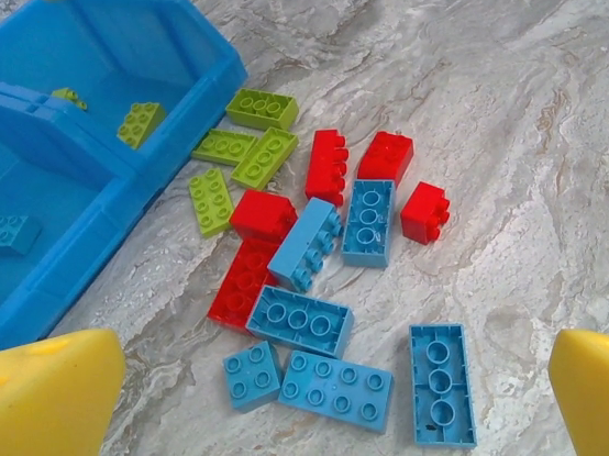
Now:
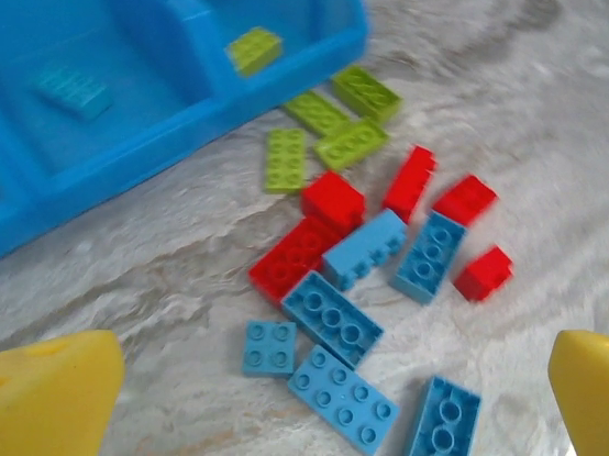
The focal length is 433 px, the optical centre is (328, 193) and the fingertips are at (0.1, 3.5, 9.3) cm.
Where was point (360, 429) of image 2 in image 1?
[359, 409]
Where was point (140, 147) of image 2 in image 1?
[65, 251]
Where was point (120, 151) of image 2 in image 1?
[47, 262]
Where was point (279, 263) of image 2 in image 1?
[233, 293]
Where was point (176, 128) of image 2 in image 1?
[93, 218]
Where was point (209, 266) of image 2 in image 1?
[177, 328]
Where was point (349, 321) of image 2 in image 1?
[315, 315]
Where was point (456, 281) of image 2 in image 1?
[404, 232]
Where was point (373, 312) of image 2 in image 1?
[340, 297]
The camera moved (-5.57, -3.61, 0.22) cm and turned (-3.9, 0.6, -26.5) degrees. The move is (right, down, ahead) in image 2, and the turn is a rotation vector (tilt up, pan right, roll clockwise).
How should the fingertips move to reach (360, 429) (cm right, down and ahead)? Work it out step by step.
Same point in image 1: (359, 409)
Lens distortion: small
Without the rotation = (359, 409) rotated by (3.9, -0.6, 26.5) degrees = (264, 365)
Disparity in x = 264 - 360 = -96 px
Pixels from centre = 264 - 328 = -64 px
Depth = (focal length * move right - pixels from centre * move ahead) / disparity = (433 * (-5.57) - (-64) * 0.22) / (-96) = (-2411.81 - (-14.08)) / (-96) = -2397.73 / (-96) = 25.0 cm
Right of the camera ~ 1.9 cm
Down from the camera ~ 13.8 cm
Offset = (right, down, depth) - fingertips = (1.9, 13.8, 25.0) - (0.1, 3.5, 9.3) = (1.8, 10.3, 15.7) cm
Would closing now pinch that exact spot? no
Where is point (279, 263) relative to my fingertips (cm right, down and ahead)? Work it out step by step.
Same point in image 1: (233, 293)
Lens distortion: small
Without the rotation = (233, 293) rotated by (3.9, -0.6, 26.5) degrees = (202, 210)
Disparity in x = 202 - 279 = -77 px
Pixels from centre = 202 - 328 = -126 px
Depth = (focal length * move right - pixels from centre * move ahead) / disparity = (433 * (-5.57) - (-126) * 0.22) / (-77) = (-2411.81 - (-27.72)) / (-77) = -2384.09 / (-77) = 31.0 cm
Right of the camera = (x - centre x) * depth / focal length = (279 - 328) * 31.0 / 433 = -3.5 cm
Down from the camera = (y - centre y) * depth / focal length = (263 - 193) * 31.0 / 433 = 5.0 cm
Offset = (right, down, depth) - fingertips = (-3.5, 5.0, 31.0) - (0.1, 3.5, 9.3) = (-3.6, 1.5, 21.7) cm
Would closing now pinch that exact spot? no
